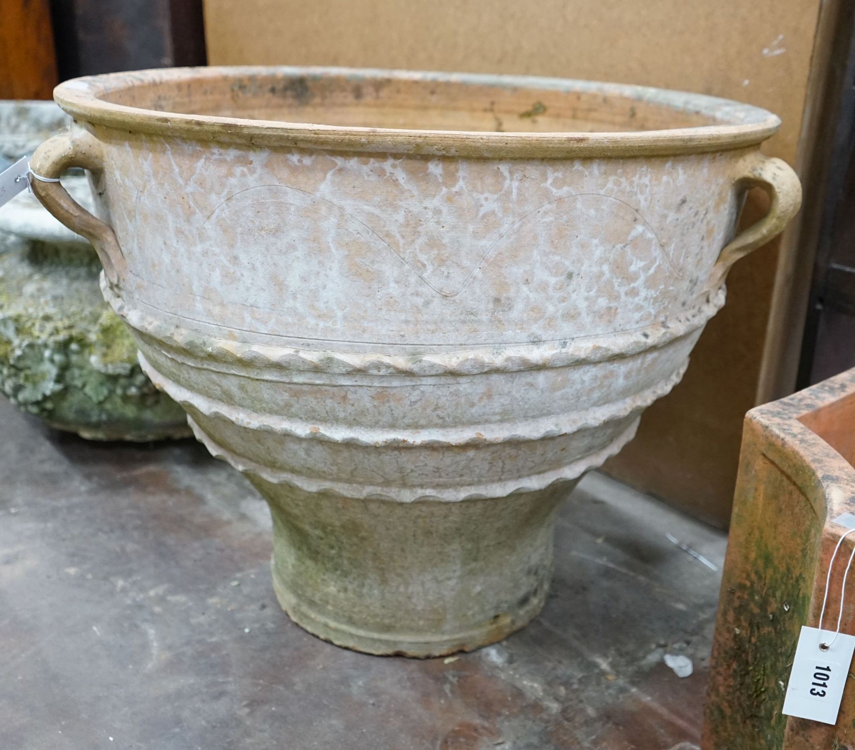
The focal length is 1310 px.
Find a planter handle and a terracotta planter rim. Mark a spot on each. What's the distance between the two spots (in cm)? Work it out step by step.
Planter handle: at (66, 205), depth ≈ 105.0 cm
Terracotta planter rim: at (423, 142), depth ≈ 90.6 cm
Difference in the image plane ≈ 28.8 cm
Depth difference = 105.0 − 90.6 = 14.4 cm
Straight-line distance = √(difference in the image plane² + depth difference²) = √(28.8² + 14.4²) = 32.2 cm
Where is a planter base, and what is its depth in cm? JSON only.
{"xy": [411, 568], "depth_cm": 119.4}
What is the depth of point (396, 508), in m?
1.11
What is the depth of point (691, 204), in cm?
102.1
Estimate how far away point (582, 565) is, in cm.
138.8
